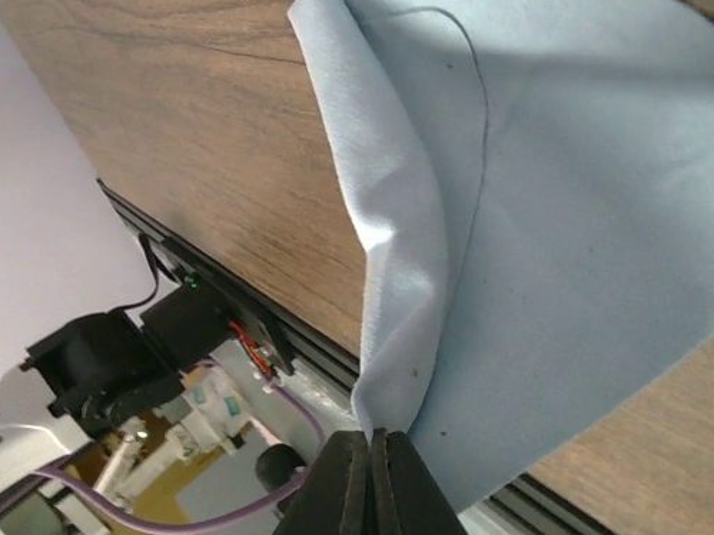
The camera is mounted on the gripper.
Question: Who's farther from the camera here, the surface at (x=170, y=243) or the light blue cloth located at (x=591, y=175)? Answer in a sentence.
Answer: Given the surface at (x=170, y=243) and the light blue cloth located at (x=591, y=175), the farther one from the lens is the surface at (x=170, y=243).

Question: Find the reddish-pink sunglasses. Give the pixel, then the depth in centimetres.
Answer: I'd need a view that shows the reddish-pink sunglasses, and this one doesn't.

